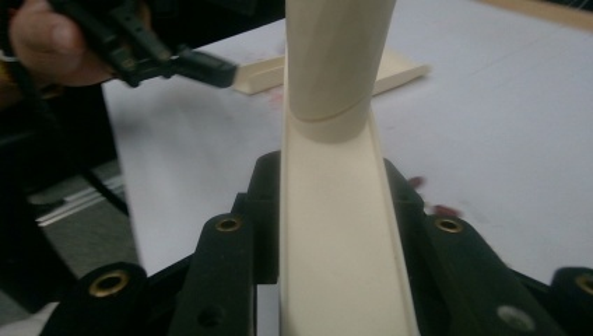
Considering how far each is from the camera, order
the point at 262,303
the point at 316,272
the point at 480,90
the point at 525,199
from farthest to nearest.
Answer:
the point at 480,90 > the point at 525,199 > the point at 262,303 > the point at 316,272

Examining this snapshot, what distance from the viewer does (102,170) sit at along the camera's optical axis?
3.928ft

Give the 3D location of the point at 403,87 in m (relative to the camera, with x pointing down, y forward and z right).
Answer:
(-0.081, 0.306, 0.108)

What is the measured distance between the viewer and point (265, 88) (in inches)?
12.98

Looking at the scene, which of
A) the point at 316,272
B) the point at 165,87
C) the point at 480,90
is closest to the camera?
the point at 316,272

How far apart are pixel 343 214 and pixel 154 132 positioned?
0.281 m

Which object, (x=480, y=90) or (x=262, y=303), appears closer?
(x=262, y=303)

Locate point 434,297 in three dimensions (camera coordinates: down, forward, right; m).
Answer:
(0.027, 0.063, 0.029)

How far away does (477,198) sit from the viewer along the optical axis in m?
0.209

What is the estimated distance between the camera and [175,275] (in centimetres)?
6.9

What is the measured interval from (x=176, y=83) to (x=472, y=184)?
328 millimetres

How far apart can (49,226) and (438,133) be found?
4.259 ft

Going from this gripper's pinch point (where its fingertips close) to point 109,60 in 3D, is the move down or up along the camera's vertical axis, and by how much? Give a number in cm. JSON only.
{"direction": "up", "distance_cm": 7.4}

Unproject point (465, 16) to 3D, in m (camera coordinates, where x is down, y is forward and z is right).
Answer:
(-0.199, 0.396, 0.222)

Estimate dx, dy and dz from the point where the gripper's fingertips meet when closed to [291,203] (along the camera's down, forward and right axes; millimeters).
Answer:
(3, -32, -10)

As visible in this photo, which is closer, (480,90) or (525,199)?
(525,199)

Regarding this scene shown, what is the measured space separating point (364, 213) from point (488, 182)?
7.25 inches

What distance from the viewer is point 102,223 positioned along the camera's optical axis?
3.447ft

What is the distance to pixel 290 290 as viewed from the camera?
66mm

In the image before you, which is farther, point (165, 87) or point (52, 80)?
point (165, 87)

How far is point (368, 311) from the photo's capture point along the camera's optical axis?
6.2cm

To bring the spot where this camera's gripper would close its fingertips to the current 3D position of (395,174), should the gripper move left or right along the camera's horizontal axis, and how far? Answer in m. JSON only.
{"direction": "right", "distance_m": 0.021}

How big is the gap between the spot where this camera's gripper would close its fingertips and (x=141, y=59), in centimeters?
15.6

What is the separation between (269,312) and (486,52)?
34.7 cm

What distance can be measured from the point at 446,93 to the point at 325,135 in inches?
9.86

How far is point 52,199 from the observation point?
1148 millimetres

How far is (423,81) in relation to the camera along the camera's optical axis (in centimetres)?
30.8
